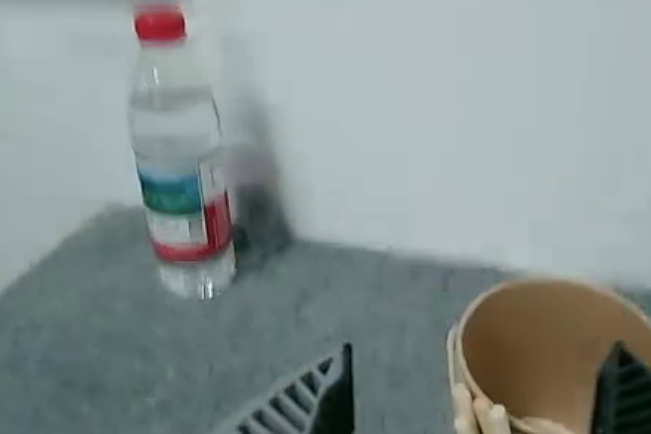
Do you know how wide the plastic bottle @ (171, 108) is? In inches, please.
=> 2.2 inches
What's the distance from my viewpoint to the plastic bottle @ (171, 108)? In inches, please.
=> 17.3 inches
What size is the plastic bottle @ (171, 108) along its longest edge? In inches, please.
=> 7.7 inches
